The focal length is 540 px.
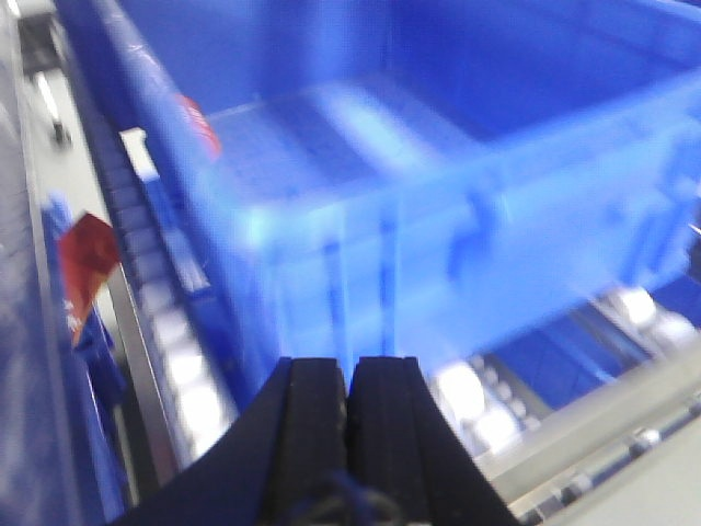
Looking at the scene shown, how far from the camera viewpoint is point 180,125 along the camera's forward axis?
25.4cm

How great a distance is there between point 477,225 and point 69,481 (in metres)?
0.23

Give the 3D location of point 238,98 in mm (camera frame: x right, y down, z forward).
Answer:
(-108, -153, 598)

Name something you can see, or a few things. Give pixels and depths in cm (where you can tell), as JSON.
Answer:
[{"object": "red tag", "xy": [90, 255]}, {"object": "roller track", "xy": [165, 328], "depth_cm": 38.4}]

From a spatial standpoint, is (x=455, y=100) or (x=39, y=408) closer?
(x=39, y=408)

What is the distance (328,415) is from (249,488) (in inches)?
0.92

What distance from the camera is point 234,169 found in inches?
21.21

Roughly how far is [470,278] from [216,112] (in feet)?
1.35

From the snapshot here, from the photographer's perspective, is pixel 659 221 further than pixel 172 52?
No

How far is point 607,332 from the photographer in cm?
38.7

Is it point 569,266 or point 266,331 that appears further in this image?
point 569,266

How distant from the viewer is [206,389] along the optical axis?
33.9 centimetres

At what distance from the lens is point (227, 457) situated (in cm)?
7.9

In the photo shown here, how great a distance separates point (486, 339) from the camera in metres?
0.33

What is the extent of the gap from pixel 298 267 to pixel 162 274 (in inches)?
9.37

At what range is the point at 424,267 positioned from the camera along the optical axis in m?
0.26

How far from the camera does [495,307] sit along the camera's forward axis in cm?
31.3

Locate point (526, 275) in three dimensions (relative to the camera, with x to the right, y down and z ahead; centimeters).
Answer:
(10.7, 2.1, 30.9)
